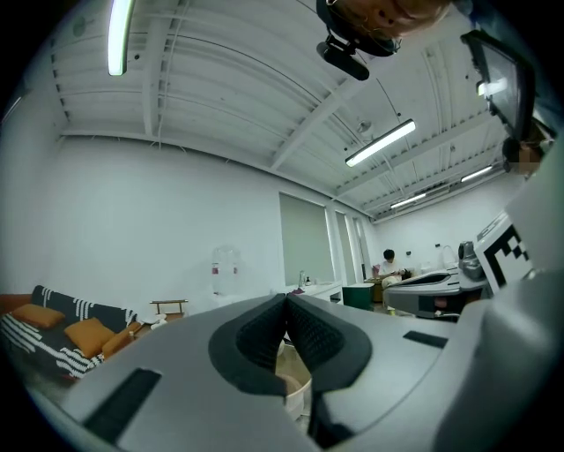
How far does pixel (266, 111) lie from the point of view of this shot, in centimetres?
140.6
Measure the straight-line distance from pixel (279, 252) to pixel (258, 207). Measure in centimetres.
78.1
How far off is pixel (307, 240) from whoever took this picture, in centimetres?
260.0
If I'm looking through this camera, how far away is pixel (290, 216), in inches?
98.3
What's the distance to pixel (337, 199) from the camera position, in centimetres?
335.1
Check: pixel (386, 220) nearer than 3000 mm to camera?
Nope.
